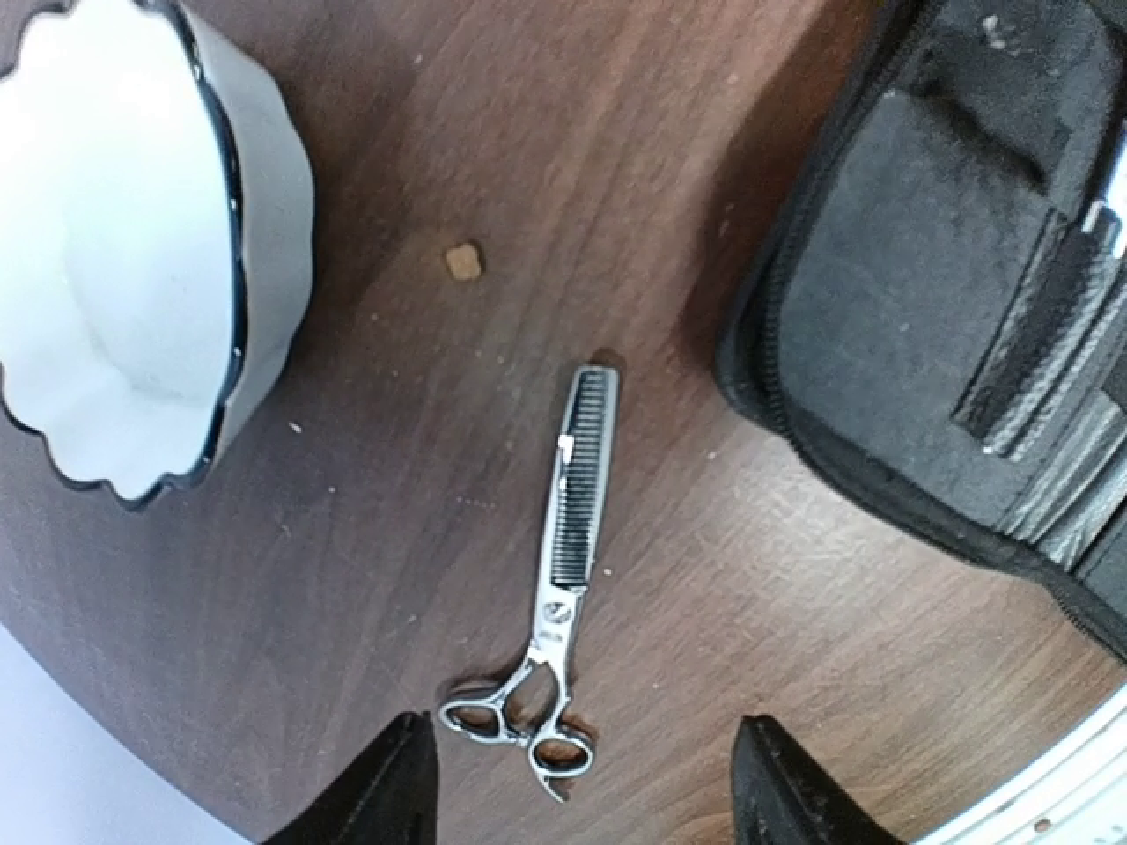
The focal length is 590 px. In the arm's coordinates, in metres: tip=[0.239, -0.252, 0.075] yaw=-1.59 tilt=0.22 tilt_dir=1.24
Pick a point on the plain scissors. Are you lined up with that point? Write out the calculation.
Plain scissors: at (560, 752)
Going straight down, the gripper lands at: (638, 553)
Gap right in the image ≈ -0.023 m
Gap up in the image ≈ -0.090 m
Image right, in the arm's axes = (cos(yaw), sin(yaw)) = (cos(-1.59), sin(-1.59)) = (-0.019, -1.000)
Image up, in the arm's axes = (-sin(yaw), cos(yaw)) = (1.000, -0.019)
Move = gap right × image right + gap up × image up = -0.023 × (-0.019, -1.000) + (-0.090) × (1.000, -0.019) = (-0.090, 0.025) m
Target = tip + move = (0.239, -0.252) + (-0.090, 0.025) = (0.149, -0.227) m
Distance to move = √((-0.090)² + 0.025²) = 0.093 m
Lined up (within 0.02 m)? 0.093 ≥ 0.02, so no
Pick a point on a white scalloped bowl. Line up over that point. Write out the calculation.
White scalloped bowl: at (159, 180)
Going straight down, the gripper lands at: (638, 553)
Gap right in the image ≈ -0.138 m
Gap up in the image ≈ 0.106 m
Image right, in the arm's axes = (cos(yaw), sin(yaw)) = (cos(-1.59), sin(-1.59)) = (-0.019, -1.000)
Image up, in the arm's axes = (-sin(yaw), cos(yaw)) = (1.000, -0.019)
Move = gap right × image right + gap up × image up = -0.138 × (-0.019, -1.000) + 0.106 × (1.000, -0.019) = (0.109, 0.136) m
Target = tip + move = (0.239, -0.252) + (0.109, 0.136) = (0.348, -0.116) m
Distance to move = √(0.109² + 0.136²) = 0.174 m
Lined up before the move (within 0.02 m)? 0.174 ≥ 0.02, so no
